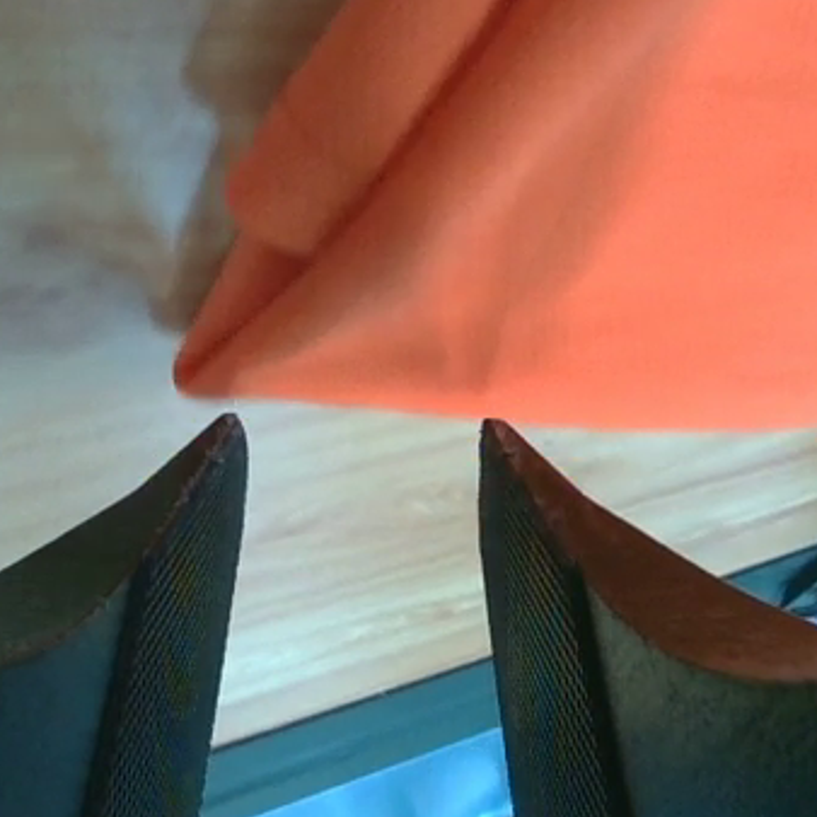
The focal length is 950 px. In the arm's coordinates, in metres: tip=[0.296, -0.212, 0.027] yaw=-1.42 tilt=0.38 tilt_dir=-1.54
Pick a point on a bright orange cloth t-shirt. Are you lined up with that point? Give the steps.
Bright orange cloth t-shirt: at (707, 114)
Where the gripper would land: (340, 393)
Offset right in the image ≈ 0.058 m
Offset up in the image ≈ 0.040 m
Image right, in the arm's axes = (cos(yaw), sin(yaw)) = (cos(-1.42), sin(-1.42)) = (0.150, -0.989)
Image up, in the arm's axes = (-sin(yaw), cos(yaw)) = (0.989, 0.150)
Move = offset right * image right + offset up * image up = 0.058 * (0.150, -0.989) + 0.040 * (0.989, 0.150) = (0.048, -0.051) m
Target = tip + move = (0.296, -0.212) + (0.048, -0.051) = (0.344, -0.263) m
Length of the move = sqrt(0.048^2 + (-0.051)^2) = 0.070 m
Lined up (within 0.02 m)? 0.070 >= 0.02, so no
